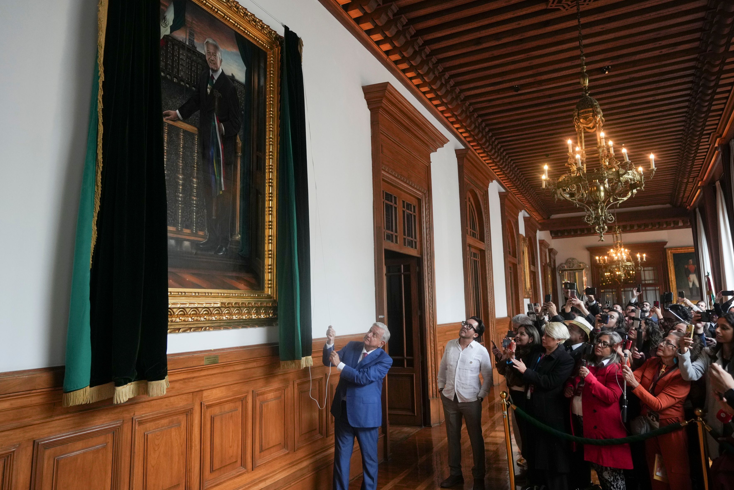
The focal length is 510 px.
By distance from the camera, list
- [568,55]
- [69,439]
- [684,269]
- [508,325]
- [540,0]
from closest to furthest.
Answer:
[69,439] → [540,0] → [568,55] → [508,325] → [684,269]

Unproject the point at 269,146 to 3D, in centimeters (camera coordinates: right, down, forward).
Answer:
(-84, -85, 436)

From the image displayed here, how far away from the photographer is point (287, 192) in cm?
435

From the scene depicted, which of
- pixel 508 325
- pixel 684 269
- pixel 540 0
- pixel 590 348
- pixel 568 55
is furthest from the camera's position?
pixel 684 269

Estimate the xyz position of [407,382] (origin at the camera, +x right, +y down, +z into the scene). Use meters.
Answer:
(0.63, 2.14, 7.84)

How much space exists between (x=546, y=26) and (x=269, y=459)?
5.93m

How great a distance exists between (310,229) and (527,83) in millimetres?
4906

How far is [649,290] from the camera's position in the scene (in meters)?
20.9

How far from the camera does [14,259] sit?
8.22 ft

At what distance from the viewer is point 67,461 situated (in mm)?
2646

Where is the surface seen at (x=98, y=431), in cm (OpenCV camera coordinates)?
(-150, 104, 281)

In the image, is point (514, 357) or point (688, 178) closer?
point (514, 357)

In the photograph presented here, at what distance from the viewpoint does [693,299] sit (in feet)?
64.8

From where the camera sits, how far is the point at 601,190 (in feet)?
20.1

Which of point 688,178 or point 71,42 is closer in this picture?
point 71,42

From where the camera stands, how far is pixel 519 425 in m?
4.69

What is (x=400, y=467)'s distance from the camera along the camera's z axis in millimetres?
5754

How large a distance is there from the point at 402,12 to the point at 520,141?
18.2 ft

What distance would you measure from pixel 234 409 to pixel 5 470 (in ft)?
5.41

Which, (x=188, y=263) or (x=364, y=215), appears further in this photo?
(x=364, y=215)

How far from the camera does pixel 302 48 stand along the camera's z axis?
4924 mm

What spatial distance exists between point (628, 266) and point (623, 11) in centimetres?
1226

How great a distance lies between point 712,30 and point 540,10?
2321 mm
